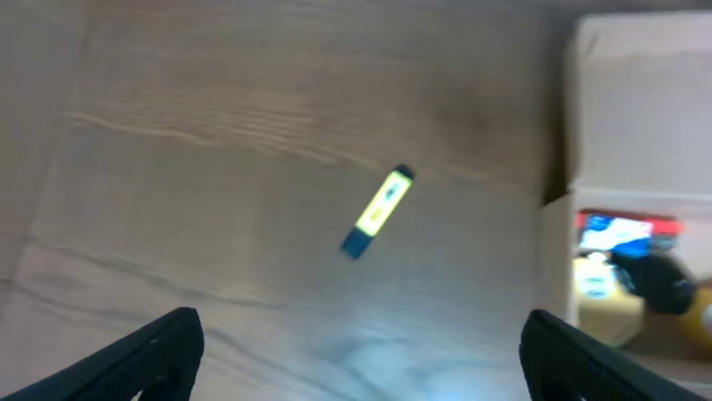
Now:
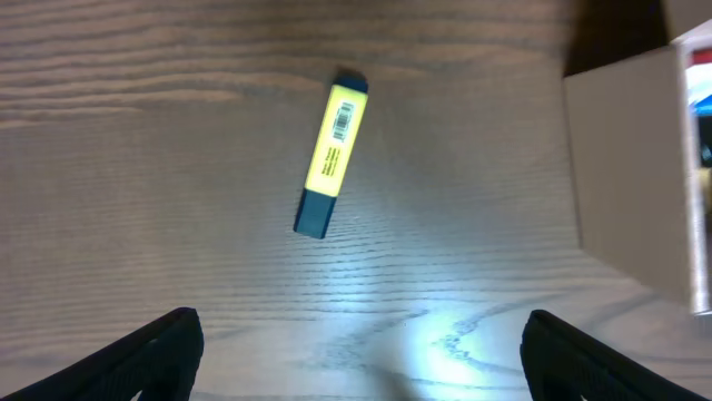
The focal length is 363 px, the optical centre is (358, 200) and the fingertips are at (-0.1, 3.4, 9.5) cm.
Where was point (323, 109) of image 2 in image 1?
[382, 182]
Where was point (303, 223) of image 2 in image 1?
[347, 246]
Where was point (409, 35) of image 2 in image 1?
[448, 156]
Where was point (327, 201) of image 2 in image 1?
[367, 237]
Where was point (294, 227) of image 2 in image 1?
[341, 247]
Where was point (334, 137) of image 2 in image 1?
[384, 199]
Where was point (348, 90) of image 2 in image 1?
[401, 175]
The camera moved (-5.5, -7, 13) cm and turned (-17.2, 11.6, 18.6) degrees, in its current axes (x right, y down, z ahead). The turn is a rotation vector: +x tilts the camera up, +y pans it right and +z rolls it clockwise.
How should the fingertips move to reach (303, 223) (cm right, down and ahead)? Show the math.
In image 1: (347, 246)
Lens distortion: small
Without the rotation = (347, 246) rotated by (17.2, -11.6, -18.6) degrees = (270, 151)
Shift in y = 151 - 223 = -72 px
Pixels from centre = 151 - 200 = -49 px
Depth = (focal length * move down - pixels from centre * move ahead) / shift = (363 * (-7) - (-49) * 13) / (-72) = (-2541 - (-637)) / (-72) = -1904 / (-72) = 26.4 cm
Right of the camera = (x - centre x) * depth / focal length = (303 - 358) * 26.4 / 363 = -4.0 cm
Down from the camera = (y - centre y) * depth / focal length = (223 - 200) * 26.4 / 363 = 1.7 cm
Offset = (right, down, depth) - fingertips = (-4.0, 1.7, 26.4) - (-0.1, 3.4, 9.5) = (-3.9, -1.7, 16.9) cm
Between the fingers? no
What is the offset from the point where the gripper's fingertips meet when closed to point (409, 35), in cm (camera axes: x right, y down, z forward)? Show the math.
In image 1: (448, 156)
Lens distortion: small
Without the rotation = (448, 156) rotated by (17.2, -11.6, -18.6) degrees = (340, 25)
Shift in x = 340 - 409 = -69 px
Pixels from centre = 340 - 358 = -18 px
Depth = (focal length * move right - pixels from centre * move ahead) / shift = (363 * (-5.5) - (-18) * 13) / (-69) = (-1996.5 - (-234)) / (-69) = -1762.5 / (-69) = 25.5 cm
Right of the camera = (x - centre x) * depth / focal length = (409 - 358) * 25.5 / 363 = 3.6 cm
Down from the camera = (y - centre y) * depth / focal length = (35 - 200) * 25.5 / 363 = -11.6 cm
Offset = (right, down, depth) - fingertips = (3.6, -11.6, 25.5) - (-0.1, 3.4, 9.5) = (3.7, -15.0, 16.0) cm
Between the fingers? no
